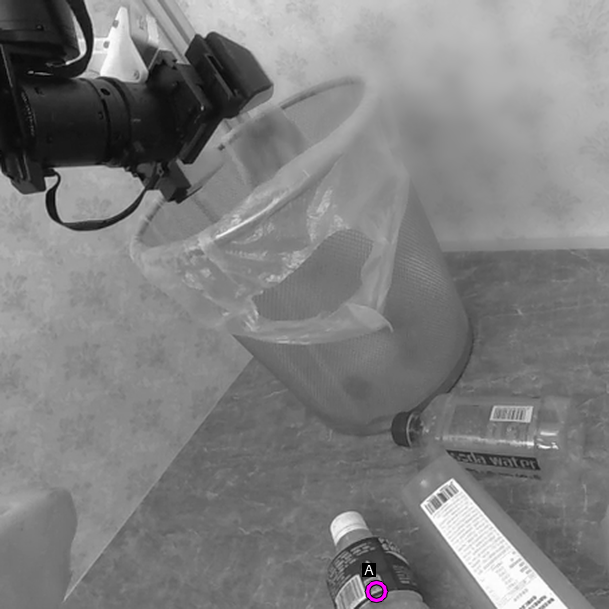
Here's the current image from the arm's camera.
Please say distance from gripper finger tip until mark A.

Distance is 0.314 m.

